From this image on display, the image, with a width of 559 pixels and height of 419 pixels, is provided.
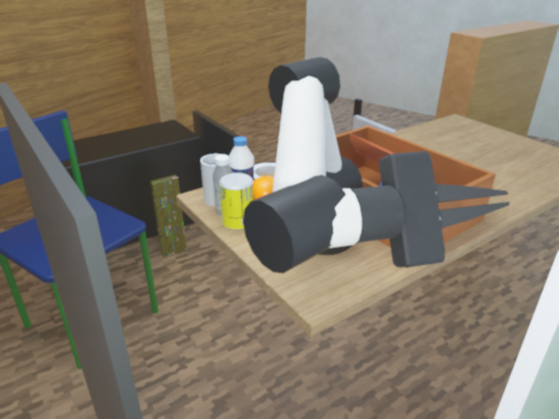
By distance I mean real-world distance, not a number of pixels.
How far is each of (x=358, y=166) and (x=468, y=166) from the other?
328 millimetres

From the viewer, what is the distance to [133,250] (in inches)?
98.07

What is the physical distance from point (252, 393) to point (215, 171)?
101.6 cm

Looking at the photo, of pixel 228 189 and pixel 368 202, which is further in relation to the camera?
pixel 228 189

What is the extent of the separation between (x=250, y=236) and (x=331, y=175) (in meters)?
0.36

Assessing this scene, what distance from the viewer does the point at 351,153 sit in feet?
4.17

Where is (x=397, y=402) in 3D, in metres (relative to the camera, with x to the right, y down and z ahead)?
(0.429, 0.702, 1.687)

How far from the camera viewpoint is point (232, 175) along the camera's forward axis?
1038mm

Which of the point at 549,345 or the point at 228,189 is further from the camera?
the point at 228,189

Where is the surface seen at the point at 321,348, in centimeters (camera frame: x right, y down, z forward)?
(17.4, 57.1, 190.5)

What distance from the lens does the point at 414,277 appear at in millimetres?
929

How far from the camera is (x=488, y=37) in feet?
6.93

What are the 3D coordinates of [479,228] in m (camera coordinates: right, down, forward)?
(0.456, 0.043, 1.058)

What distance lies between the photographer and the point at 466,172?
107.2cm

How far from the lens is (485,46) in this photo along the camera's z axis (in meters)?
2.12

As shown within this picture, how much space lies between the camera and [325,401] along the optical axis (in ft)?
5.55

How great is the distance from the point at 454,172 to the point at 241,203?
50.9 centimetres

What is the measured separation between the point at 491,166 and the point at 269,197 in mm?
1015

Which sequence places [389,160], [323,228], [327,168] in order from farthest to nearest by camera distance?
[327,168] > [389,160] > [323,228]

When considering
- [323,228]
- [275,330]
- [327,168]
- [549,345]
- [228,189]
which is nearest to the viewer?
[549,345]

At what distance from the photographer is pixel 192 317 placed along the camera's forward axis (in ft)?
6.75

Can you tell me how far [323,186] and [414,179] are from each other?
0.13 metres
